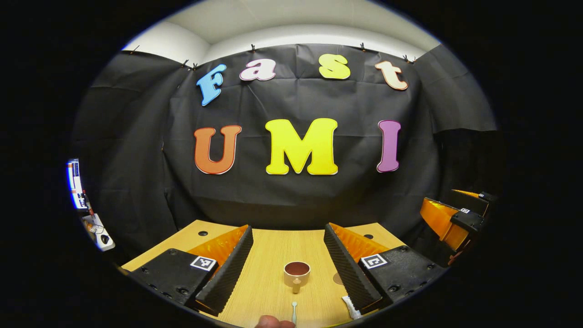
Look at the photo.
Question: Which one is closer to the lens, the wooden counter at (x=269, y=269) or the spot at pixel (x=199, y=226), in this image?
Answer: In the depth comparison of the wooden counter at (x=269, y=269) and the spot at pixel (x=199, y=226), the closer one is the wooden counter at (x=269, y=269).

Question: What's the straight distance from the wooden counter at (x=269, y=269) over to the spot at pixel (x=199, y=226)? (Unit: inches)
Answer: The direct distance between the wooden counter at (x=269, y=269) and the spot at pixel (x=199, y=226) works out to 17.1 inches.

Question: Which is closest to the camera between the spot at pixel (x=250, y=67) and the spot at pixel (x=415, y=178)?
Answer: Out of the spot at pixel (x=250, y=67) and the spot at pixel (x=415, y=178), closest to the camera is the spot at pixel (x=415, y=178).

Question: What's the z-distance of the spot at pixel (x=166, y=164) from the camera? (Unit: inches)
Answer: The spot at pixel (x=166, y=164) is at a depth of 24.2 inches.

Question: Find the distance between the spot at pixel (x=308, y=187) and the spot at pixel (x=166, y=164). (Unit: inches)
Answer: Straight-line distance, the spot at pixel (x=308, y=187) to the spot at pixel (x=166, y=164): 32.2 inches.

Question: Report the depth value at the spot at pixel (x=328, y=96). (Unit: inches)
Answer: The spot at pixel (x=328, y=96) has a depth from the camera of 25.0 inches.

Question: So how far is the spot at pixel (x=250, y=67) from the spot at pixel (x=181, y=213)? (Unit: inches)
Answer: From the spot at pixel (x=250, y=67) to the spot at pixel (x=181, y=213) it is 41.8 inches.

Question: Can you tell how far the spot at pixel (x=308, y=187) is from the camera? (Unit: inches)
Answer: The camera is separated from the spot at pixel (x=308, y=187) by 25.8 inches.

